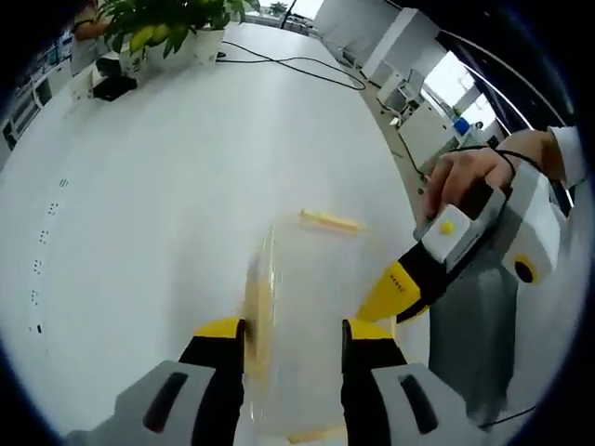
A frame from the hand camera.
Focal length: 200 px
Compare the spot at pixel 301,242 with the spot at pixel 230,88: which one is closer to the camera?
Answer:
spot at pixel 301,242
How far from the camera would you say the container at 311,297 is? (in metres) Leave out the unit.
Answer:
0.20
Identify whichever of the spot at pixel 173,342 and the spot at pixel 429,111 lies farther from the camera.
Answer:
spot at pixel 429,111
